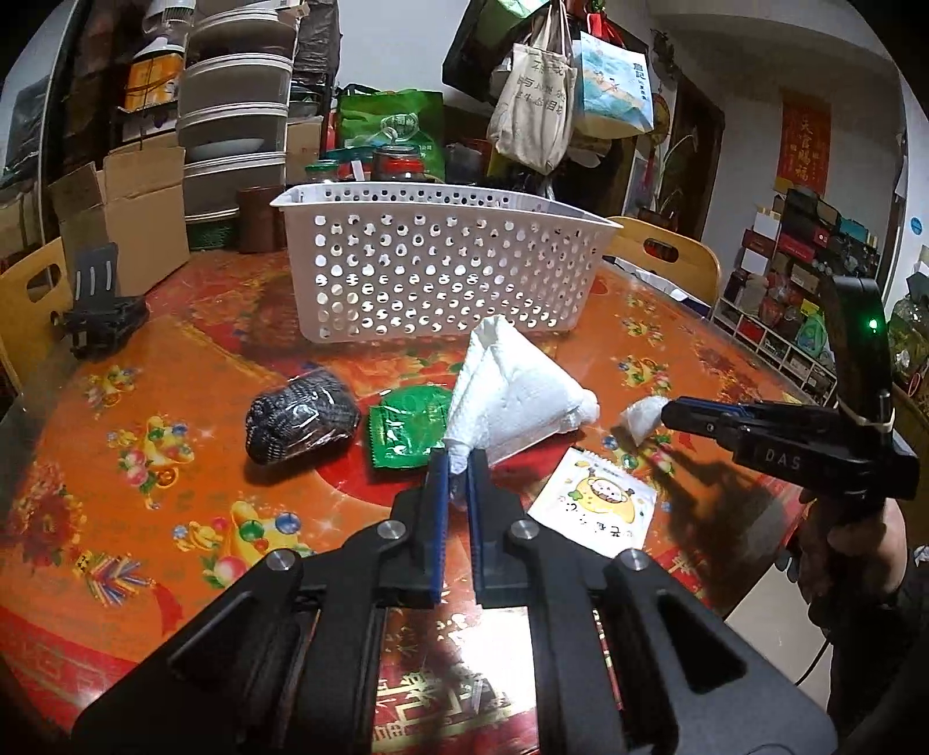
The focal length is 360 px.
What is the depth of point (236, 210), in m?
0.52
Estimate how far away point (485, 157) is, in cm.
121.6
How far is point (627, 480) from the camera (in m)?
0.19
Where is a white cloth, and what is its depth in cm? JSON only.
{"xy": [511, 401], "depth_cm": 14.1}
